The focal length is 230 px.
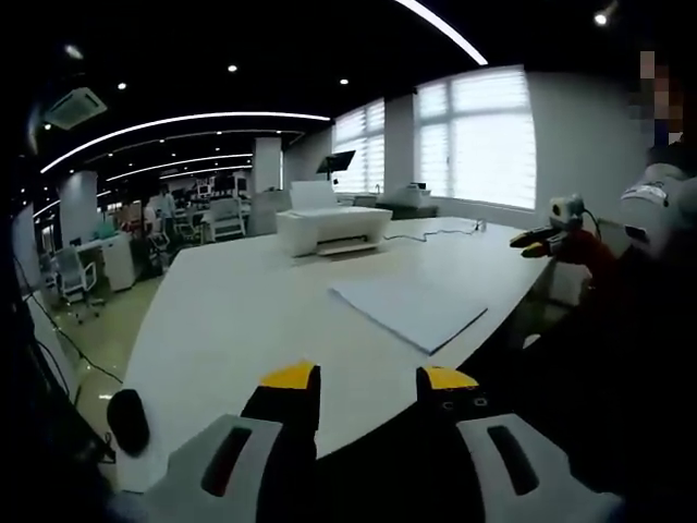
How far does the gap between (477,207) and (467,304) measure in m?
2.424

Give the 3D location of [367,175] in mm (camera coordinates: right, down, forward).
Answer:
(58, -1529, 3933)

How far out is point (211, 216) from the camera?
8.494ft

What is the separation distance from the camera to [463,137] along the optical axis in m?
2.387

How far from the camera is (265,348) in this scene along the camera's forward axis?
0.315 m

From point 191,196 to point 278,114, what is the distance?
11.360 ft

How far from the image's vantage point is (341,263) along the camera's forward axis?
28.85 inches

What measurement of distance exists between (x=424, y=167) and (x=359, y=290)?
2.936 meters

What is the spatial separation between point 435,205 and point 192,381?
121.79 inches

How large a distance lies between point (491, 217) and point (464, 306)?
2.361 m

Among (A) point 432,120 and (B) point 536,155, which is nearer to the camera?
(B) point 536,155

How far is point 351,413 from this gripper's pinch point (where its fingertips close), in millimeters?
149

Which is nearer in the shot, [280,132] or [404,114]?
[404,114]

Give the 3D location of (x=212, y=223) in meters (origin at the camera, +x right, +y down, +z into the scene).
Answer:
(-2.003, -0.494, 2.536)

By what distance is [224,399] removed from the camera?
20.5 cm

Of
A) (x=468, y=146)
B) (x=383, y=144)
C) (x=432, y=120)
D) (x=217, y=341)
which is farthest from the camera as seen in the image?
(x=383, y=144)

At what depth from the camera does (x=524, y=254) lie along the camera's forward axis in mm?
373

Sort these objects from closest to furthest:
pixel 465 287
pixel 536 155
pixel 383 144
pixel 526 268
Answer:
pixel 465 287 < pixel 526 268 < pixel 536 155 < pixel 383 144

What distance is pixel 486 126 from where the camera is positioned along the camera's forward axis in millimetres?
2109

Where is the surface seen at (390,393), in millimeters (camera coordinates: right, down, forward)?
(31, 159, 243)

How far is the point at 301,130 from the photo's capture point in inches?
194.70

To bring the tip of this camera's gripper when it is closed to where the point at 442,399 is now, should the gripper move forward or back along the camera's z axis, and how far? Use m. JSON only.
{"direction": "back", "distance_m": 0.051}

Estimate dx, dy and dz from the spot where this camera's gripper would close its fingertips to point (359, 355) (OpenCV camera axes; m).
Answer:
(-0.004, 0.086, 0.189)

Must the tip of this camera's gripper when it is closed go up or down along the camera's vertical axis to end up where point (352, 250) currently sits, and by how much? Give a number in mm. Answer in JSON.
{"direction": "up", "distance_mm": 89}

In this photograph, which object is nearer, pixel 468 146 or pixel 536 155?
pixel 536 155

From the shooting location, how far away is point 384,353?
32.0 centimetres

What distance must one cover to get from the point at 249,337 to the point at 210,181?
21.221 feet
